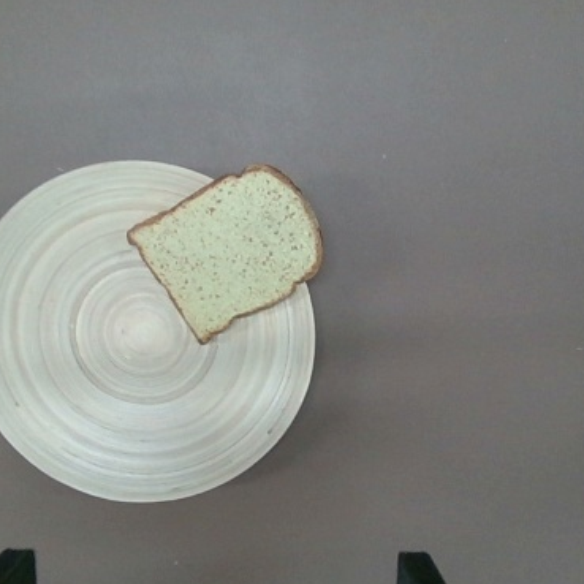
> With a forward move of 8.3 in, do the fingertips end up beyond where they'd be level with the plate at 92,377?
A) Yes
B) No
B) No
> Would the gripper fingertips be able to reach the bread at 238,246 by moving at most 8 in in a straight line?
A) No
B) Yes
A) No
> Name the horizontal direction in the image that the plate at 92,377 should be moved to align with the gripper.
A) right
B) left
A) right
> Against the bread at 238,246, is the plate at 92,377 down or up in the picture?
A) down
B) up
A) down
